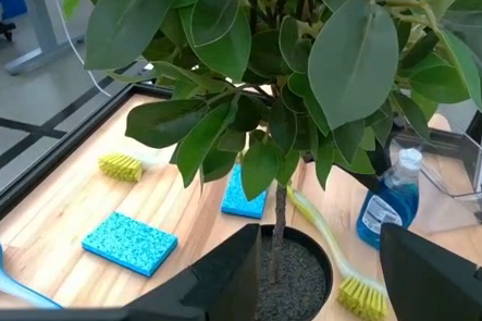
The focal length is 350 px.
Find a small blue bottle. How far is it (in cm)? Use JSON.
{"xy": [391, 206], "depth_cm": 48.8}
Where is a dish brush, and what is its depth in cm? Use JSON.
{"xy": [361, 296], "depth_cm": 43.2}
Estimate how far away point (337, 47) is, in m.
0.106
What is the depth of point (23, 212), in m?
0.488
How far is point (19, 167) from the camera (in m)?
1.695
